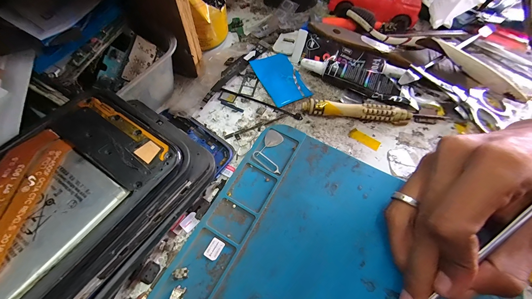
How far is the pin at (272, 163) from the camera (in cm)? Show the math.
Edges: (253, 152), (280, 174)
Physical span ≈ 2.7 cm
Apparent span = √((280 - 253)² + (174 - 152)²) = 35 px
Focal length ≈ 230 px
Depth = focal length × physical span / apparent span = 230 × 2.7 / 35 = 17.7 cm
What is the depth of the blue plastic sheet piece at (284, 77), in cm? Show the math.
Edges: (249, 62), (312, 95)
Physical span ≈ 6.8 cm
Apparent span = √((312 - 249)² + (95 - 62)²) = 71 px
Depth = focal length × physical span / apparent span = 230 × 6.8 / 71 = 22.0 cm
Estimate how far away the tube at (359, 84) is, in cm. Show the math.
Edges: (300, 62), (415, 99)
Physical span ≈ 11.3 cm
Apparent span = √((415 - 300)² + (99 - 62)²) = 121 px
Depth = focal length × physical span / apparent span = 230 × 11.3 / 121 = 21.5 cm
